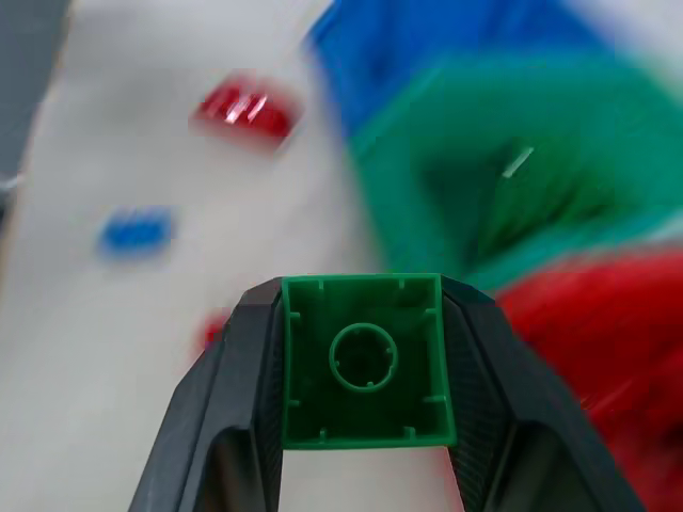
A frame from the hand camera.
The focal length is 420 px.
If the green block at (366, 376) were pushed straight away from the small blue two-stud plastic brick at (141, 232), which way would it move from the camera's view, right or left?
right
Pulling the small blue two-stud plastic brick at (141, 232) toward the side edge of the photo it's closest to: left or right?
left
